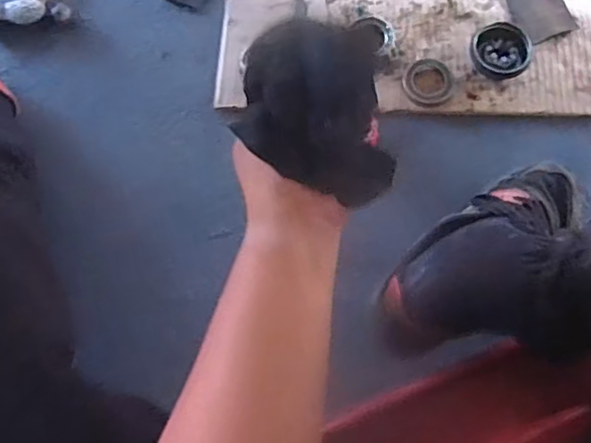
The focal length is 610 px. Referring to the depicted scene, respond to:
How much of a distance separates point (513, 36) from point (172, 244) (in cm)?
47.4

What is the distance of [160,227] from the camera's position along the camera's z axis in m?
0.73

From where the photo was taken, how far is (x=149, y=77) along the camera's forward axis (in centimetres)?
78.6

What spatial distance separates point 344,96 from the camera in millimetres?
404

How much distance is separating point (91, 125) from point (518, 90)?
1.725ft

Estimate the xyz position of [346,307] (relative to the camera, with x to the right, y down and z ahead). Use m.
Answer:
(0.057, 0.090, 0.671)

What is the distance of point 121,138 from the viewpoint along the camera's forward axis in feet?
2.49

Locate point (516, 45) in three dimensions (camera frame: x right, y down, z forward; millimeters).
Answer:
(269, -213, 697)

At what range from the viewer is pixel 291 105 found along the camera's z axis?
1.321 feet

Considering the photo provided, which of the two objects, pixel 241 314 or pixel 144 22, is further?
pixel 144 22

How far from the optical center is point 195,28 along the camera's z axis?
2.600 feet

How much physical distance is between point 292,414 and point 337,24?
0.52 m

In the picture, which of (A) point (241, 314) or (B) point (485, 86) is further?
(B) point (485, 86)

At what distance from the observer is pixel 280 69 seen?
420 mm

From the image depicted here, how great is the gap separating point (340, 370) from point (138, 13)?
1.728 feet

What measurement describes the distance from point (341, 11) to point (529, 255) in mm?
419

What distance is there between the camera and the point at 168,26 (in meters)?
0.80

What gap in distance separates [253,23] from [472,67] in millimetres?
288

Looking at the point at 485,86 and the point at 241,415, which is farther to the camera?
the point at 485,86

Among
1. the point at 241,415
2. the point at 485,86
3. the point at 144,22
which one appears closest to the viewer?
the point at 241,415

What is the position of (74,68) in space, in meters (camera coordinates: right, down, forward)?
(-0.284, -0.201, 0.795)

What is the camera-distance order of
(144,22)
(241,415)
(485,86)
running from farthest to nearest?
(144,22) > (485,86) > (241,415)

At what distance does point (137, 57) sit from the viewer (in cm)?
79.5
